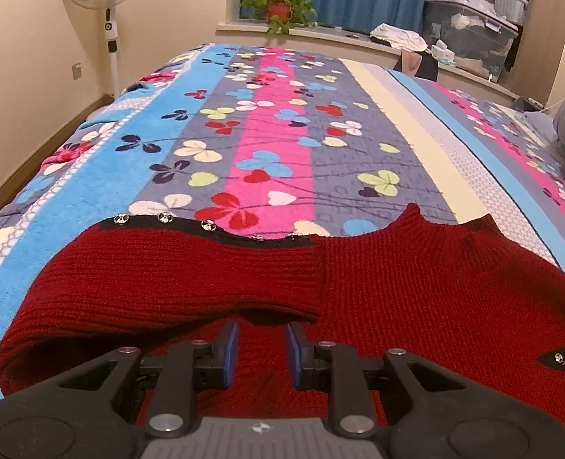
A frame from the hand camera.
Q: Find which of the spot at pixel (471,274) and the spot at pixel (376,84) lies farther from the camera.
A: spot at pixel (376,84)
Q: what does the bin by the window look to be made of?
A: clear plastic
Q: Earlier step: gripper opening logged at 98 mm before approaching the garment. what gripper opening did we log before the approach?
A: The logged gripper opening was 98 mm.
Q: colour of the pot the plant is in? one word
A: red
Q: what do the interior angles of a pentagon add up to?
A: The interior angles of a pentagon add up to 540 degrees.
Q: If I'm looking through this camera, how far away is the floral bedspread @ (272,134)? [m]
A: 0.533
Q: How much farther from the viewer is the spot at pixel (208,8) than the spot at pixel (261,224)? [m]
A: 1.117
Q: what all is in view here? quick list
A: knit garment, patterned bedspread, potted plant, clear storage bin, gripper
